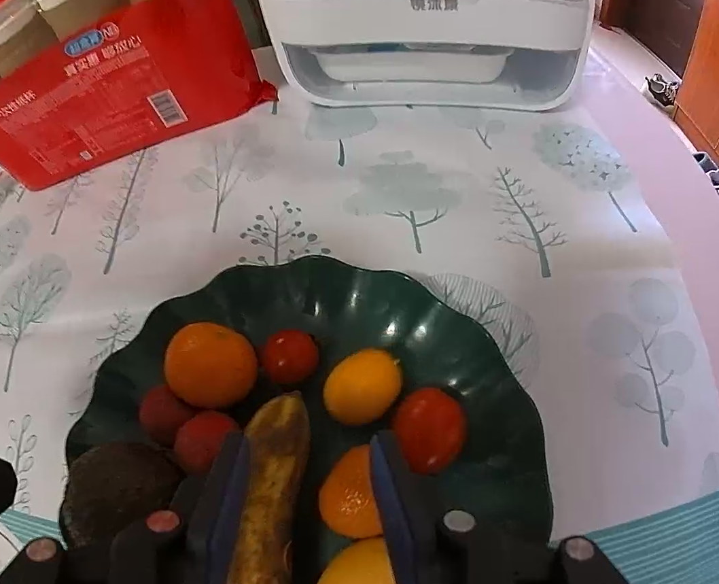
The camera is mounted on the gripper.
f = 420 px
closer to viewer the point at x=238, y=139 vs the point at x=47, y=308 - The point at x=47, y=308.
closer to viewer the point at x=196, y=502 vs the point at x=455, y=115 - The point at x=196, y=502.
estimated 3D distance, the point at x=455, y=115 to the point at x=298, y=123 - 0.131 meters.
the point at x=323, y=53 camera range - 0.294 meters.
